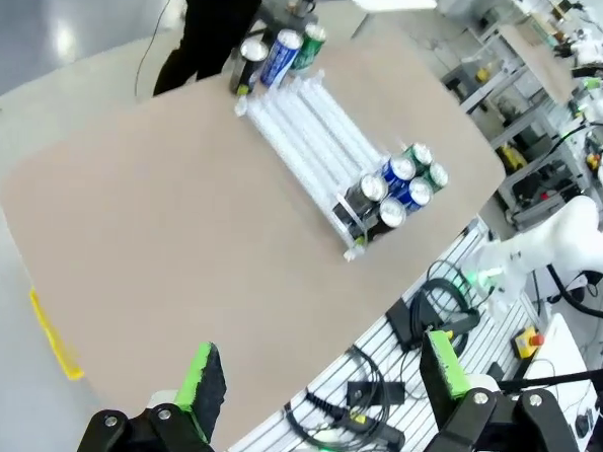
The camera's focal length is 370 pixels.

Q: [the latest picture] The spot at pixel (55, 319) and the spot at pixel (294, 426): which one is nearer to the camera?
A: spot at pixel (55, 319)
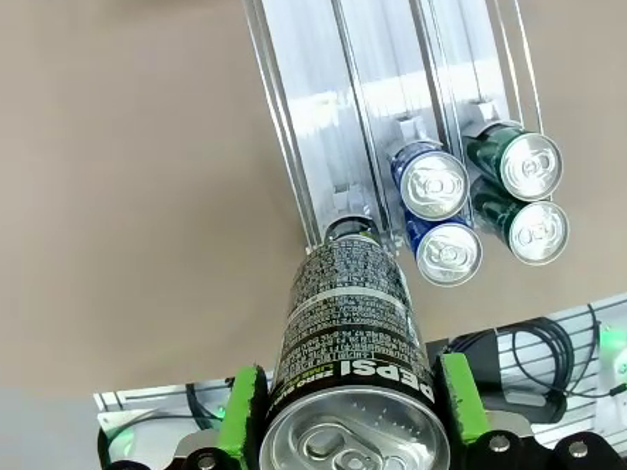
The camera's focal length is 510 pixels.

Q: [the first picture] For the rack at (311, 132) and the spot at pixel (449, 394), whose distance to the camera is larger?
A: rack at (311, 132)
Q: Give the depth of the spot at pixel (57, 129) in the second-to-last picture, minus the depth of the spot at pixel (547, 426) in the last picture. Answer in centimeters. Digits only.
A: 61.1
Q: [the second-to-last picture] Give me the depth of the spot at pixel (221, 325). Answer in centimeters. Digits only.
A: 55.6
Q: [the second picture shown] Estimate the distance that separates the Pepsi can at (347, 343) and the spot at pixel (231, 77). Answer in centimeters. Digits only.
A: 41.0
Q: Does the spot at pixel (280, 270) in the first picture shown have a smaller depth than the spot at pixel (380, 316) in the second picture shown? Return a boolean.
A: false
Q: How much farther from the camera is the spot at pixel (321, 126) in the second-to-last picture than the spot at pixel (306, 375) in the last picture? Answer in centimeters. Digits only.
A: 64.7
